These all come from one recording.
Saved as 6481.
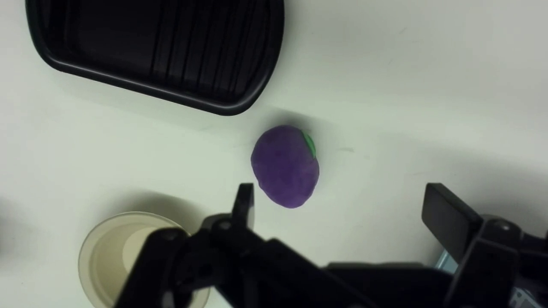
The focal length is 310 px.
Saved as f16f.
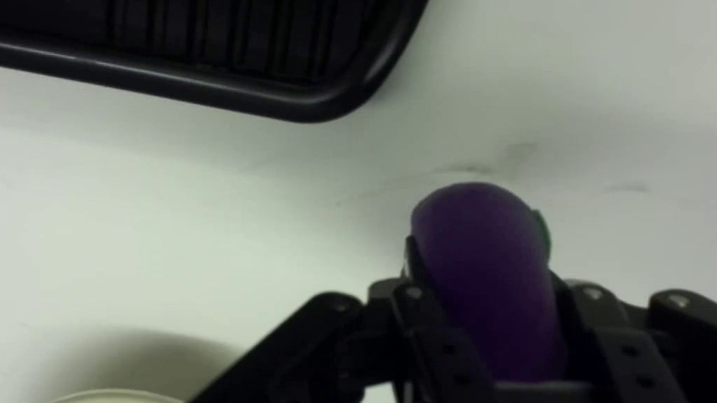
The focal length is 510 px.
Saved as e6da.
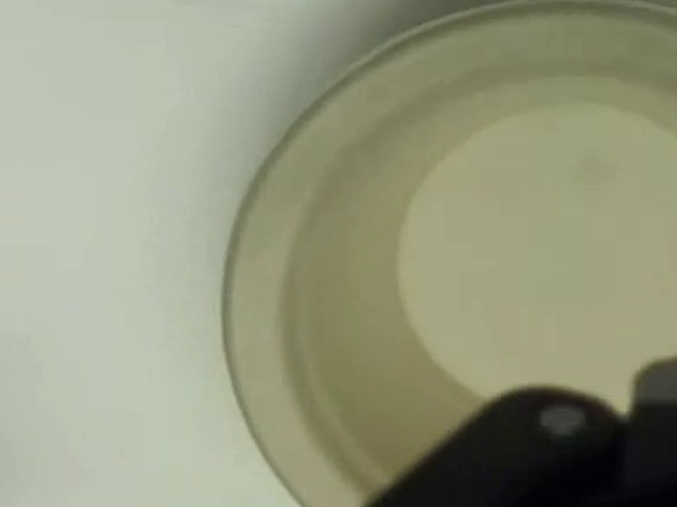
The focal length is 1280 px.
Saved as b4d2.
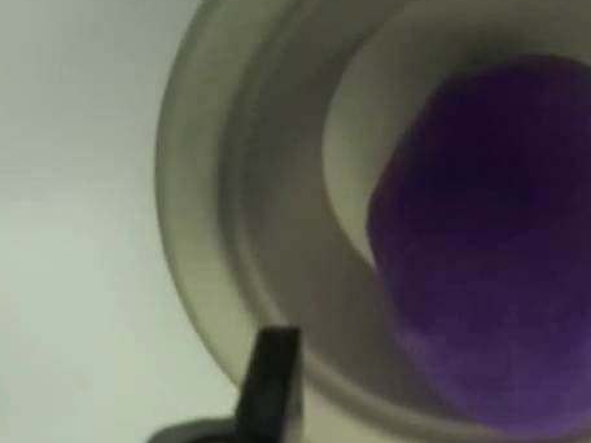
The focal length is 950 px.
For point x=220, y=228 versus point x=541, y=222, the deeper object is point x=220, y=228.
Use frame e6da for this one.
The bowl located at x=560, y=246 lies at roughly 317 millimetres from the camera.
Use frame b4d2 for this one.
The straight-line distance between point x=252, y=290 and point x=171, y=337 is 51 millimetres.
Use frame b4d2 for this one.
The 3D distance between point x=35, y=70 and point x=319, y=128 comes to 70 millimetres.
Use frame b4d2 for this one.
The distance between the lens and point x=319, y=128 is 233 millimetres.
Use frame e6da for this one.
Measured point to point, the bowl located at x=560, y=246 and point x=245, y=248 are 78 millimetres apart.
